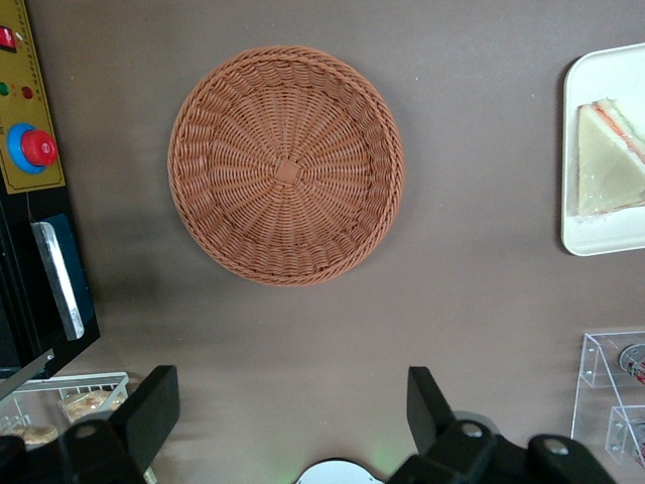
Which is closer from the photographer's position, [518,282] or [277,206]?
[277,206]

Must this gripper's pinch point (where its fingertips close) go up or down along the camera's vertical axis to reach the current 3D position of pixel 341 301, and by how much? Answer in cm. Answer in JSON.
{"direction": "down", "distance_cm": 3.0}

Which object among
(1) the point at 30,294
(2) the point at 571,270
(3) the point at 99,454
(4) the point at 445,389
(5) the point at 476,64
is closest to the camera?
(3) the point at 99,454

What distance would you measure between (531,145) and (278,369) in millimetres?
494

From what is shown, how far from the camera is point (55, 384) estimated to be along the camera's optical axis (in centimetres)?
62.9

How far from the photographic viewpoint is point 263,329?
608 millimetres

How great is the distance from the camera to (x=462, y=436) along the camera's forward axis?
0.335ft

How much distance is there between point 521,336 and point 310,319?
1.068 ft

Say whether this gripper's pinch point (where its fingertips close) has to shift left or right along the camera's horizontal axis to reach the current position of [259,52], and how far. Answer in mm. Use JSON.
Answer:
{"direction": "left", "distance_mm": 63}

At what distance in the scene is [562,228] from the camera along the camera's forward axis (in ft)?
1.775

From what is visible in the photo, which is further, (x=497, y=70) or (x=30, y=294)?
(x=497, y=70)

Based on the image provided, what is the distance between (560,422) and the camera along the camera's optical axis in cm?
64.3

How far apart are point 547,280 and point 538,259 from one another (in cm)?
3.7

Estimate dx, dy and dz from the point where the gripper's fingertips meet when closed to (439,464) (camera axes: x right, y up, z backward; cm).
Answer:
(3.8, 0.4, 7.6)

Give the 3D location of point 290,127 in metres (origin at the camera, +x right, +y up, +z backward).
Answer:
(-0.045, 0.155, -0.505)

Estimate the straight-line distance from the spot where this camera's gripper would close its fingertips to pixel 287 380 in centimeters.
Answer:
50.1

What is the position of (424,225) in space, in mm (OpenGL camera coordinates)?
(140, 31, -552)

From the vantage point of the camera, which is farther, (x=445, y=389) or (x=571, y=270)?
(x=445, y=389)

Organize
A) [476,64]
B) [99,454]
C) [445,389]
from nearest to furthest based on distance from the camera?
[99,454] < [476,64] < [445,389]

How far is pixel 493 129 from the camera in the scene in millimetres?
511

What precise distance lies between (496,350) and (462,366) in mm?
58

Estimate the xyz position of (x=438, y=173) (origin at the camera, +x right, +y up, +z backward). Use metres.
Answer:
(0.154, 0.100, -0.530)

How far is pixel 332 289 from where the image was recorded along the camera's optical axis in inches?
23.02

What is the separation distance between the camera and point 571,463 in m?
0.090

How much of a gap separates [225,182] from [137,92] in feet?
0.527

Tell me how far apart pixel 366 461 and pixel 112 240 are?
557 mm

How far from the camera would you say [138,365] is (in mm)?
633
